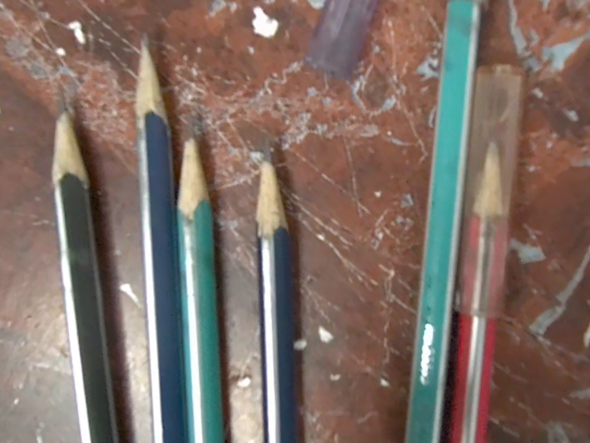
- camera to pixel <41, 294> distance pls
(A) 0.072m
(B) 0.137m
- (B)
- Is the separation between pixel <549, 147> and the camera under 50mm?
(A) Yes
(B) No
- (B)
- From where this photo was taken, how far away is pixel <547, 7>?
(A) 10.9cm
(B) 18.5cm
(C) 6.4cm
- (A)
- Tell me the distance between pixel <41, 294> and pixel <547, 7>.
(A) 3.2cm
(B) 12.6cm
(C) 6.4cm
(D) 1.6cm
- (B)
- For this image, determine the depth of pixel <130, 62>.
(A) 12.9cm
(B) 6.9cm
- (A)
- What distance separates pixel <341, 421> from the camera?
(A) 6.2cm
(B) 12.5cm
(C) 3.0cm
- (B)
